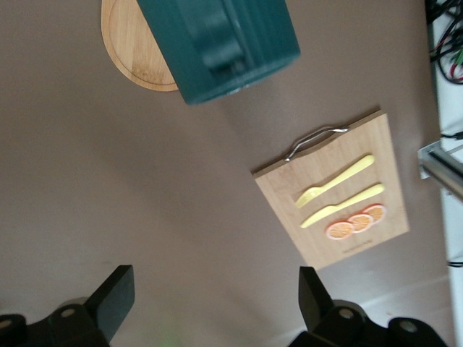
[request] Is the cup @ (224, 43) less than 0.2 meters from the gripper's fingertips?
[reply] yes
